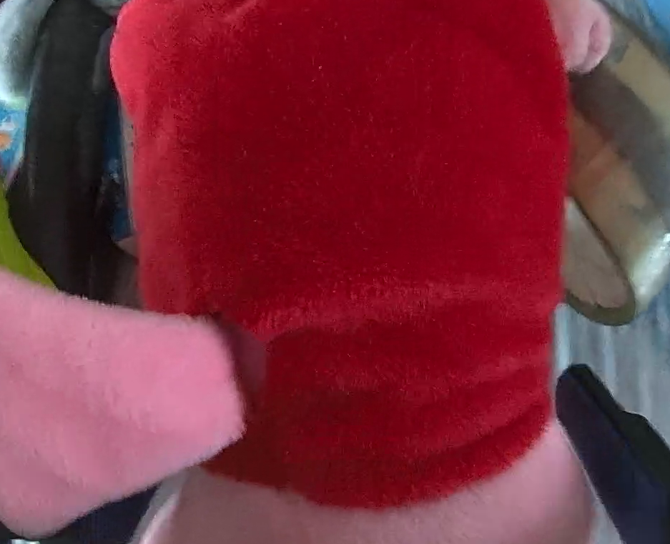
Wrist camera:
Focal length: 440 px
Operator: I'd like to know which is nearer the camera: the spot at pixel column 626, row 55 or the spot at pixel column 56, row 256.
Robot: spot at pixel column 626, row 55
Operator: Let me know the depth of the spot at pixel column 181, row 31. I need it in m. Digits only.
Robot: 0.064
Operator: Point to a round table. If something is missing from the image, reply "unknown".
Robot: unknown
Operator: Locate the red dress and estimate the distance from the camera (m). If something is missing from the image, reply "unknown".
Robot: column 342, row 209, 0.056 m
